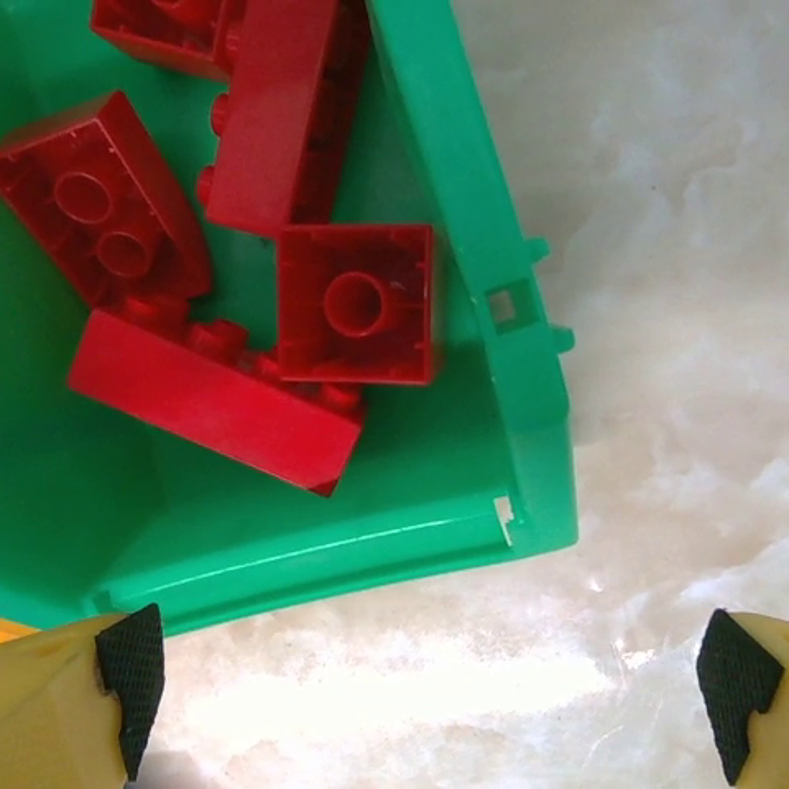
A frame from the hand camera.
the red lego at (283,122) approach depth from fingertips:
8.2 cm.
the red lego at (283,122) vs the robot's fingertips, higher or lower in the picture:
Higher.
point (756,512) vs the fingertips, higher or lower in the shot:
Higher.
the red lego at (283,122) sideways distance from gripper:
Left 3.1 cm.
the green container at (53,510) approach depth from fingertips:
4.9 cm.
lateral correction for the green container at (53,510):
Left 8.3 cm.
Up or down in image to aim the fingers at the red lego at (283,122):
Up.
